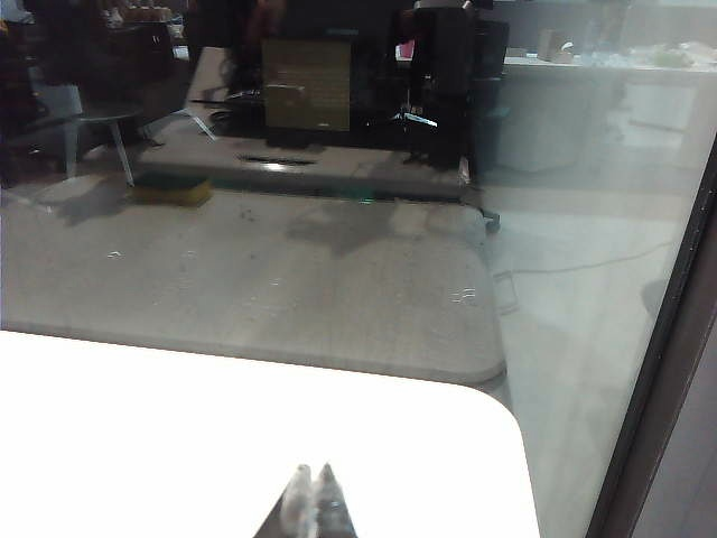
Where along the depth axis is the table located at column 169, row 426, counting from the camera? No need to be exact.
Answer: approximately 38cm
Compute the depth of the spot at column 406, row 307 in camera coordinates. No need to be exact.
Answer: approximately 54cm
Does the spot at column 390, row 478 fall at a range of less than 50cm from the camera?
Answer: yes
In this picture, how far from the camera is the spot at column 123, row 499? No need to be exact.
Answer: approximately 32cm
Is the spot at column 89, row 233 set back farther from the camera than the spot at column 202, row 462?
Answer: yes
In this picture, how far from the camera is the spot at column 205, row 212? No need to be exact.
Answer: approximately 78cm
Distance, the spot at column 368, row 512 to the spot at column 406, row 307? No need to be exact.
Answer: approximately 25cm
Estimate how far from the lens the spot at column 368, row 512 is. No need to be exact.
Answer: approximately 31cm
